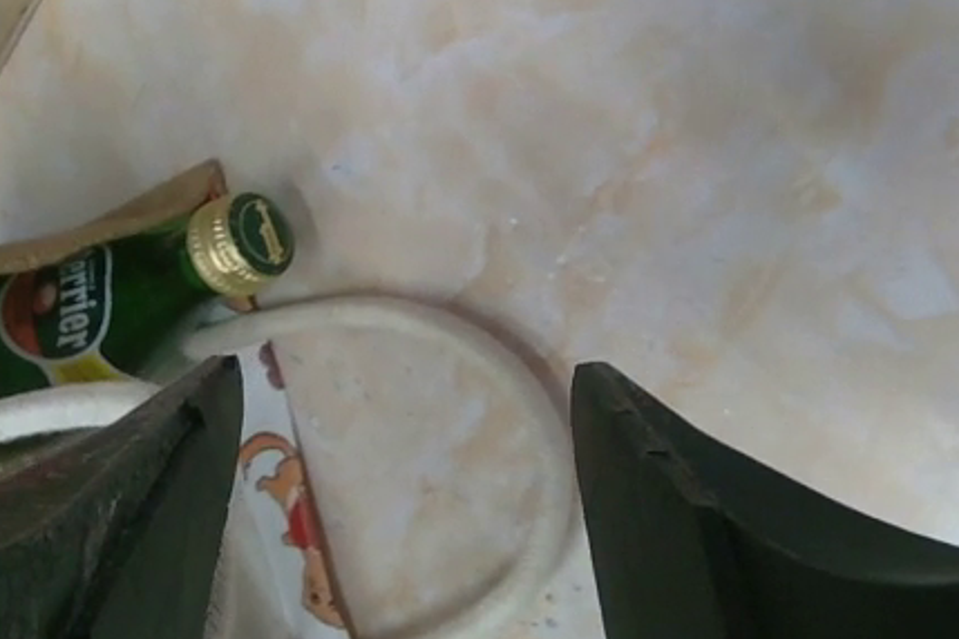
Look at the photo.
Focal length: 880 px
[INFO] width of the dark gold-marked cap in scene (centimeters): 2.8
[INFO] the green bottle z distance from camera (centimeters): 25.7
